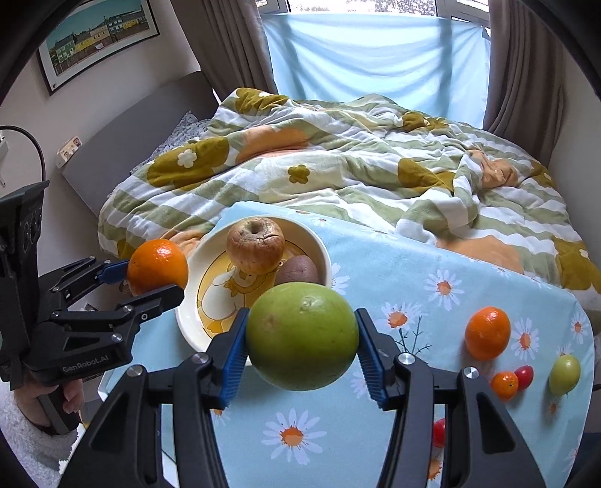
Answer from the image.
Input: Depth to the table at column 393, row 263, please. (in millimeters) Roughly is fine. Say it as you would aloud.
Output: two hundred seventy-five millimetres
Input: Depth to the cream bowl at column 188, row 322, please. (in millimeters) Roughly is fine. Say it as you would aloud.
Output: two hundred forty-eight millimetres
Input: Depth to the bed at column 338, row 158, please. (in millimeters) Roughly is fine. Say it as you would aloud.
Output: six hundred forty-six millimetres
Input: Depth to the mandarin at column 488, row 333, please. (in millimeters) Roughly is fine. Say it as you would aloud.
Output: one hundred sixty-one millimetres
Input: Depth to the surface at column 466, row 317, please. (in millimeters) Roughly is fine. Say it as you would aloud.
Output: two hundred thirteen millimetres
